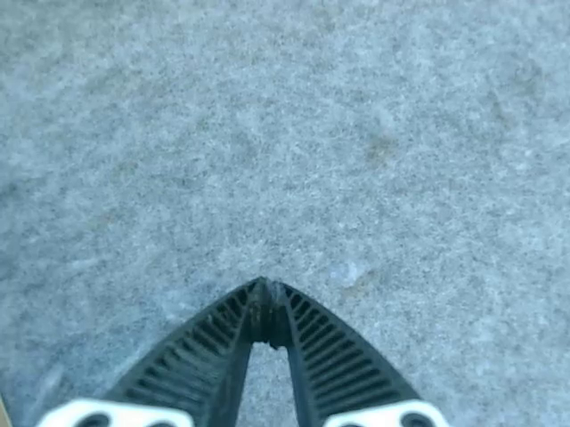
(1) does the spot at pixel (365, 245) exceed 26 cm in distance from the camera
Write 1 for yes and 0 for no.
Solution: 0
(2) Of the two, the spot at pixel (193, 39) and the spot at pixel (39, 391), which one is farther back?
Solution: spot at pixel (193, 39)
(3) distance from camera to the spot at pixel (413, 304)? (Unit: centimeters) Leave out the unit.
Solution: 15.1
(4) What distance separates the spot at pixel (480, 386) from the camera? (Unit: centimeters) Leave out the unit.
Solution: 14.4
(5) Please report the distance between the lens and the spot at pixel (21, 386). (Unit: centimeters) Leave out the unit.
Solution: 14.3
